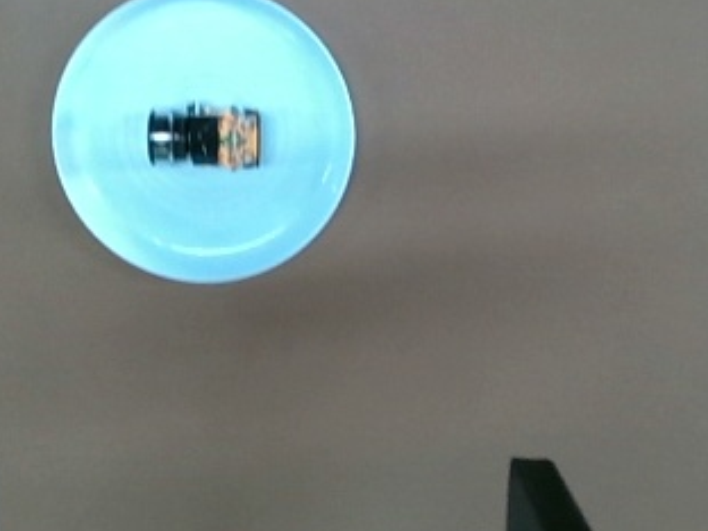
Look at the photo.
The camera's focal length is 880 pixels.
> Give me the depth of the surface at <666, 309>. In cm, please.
60.7 centimeters
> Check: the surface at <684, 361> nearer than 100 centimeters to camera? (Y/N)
Y
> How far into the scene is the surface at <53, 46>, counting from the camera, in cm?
52.5 centimeters
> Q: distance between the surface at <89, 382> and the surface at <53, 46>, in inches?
8.8 inches
